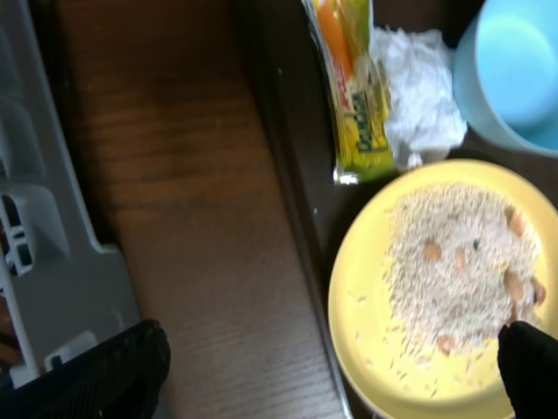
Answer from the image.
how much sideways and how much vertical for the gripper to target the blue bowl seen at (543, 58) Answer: Slide 0.159 m to the right and 0.051 m up.
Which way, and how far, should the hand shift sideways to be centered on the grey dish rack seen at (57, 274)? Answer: About 0.119 m to the left.
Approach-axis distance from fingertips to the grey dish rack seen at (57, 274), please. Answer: The grey dish rack seen at (57, 274): 0.064 m.
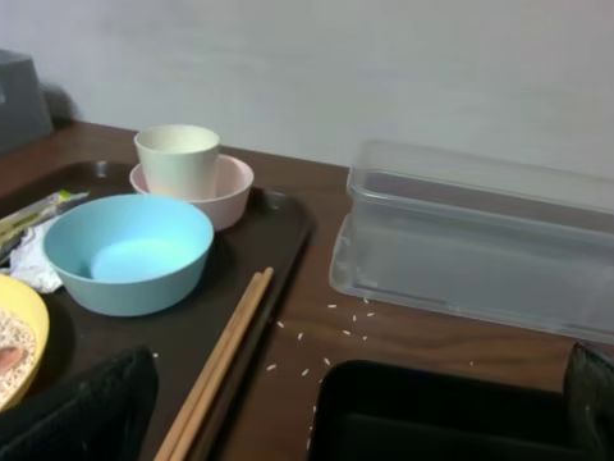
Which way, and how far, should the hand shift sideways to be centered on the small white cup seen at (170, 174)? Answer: About 0.167 m to the left.
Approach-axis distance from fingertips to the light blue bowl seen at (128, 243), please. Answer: The light blue bowl seen at (128, 243): 0.249 m.
